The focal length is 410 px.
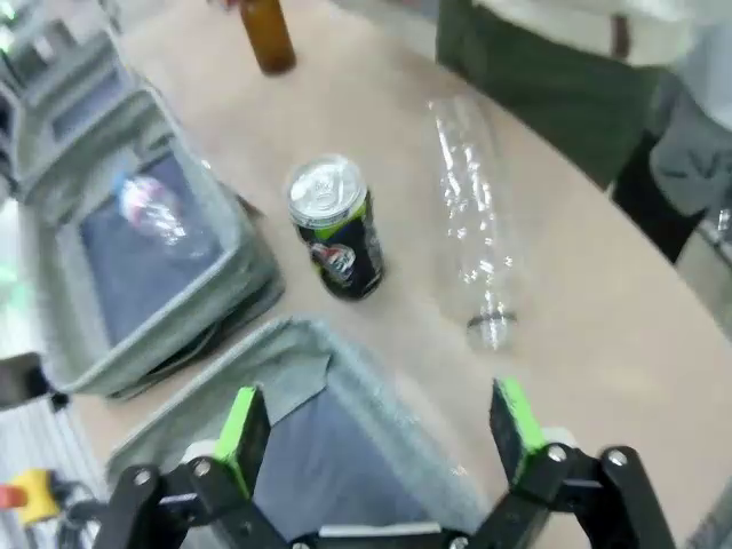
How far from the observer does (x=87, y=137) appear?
393 millimetres

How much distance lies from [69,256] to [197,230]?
0.614 feet

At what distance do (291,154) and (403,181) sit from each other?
0.442 ft

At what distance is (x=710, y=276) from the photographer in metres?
1.197

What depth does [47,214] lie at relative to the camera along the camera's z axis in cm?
40.9

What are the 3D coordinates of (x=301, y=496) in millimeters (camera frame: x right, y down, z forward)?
(-53, 173, 303)

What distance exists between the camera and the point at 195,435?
32.0 cm

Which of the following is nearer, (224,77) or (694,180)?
(224,77)

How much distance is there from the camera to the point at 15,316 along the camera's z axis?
0.572m

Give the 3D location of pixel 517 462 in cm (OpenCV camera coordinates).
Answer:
(4.1, 4.9, 10.0)

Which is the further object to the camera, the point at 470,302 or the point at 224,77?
the point at 224,77

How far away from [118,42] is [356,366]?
64.3 centimetres

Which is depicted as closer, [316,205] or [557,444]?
[557,444]

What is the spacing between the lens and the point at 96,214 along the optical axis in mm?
443

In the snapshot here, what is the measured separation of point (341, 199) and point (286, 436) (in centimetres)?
19.6

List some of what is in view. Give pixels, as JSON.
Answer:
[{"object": "clear plastic bottle", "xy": [469, 219]}]

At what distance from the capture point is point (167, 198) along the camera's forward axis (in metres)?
0.396

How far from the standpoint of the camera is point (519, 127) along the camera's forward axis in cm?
43.7
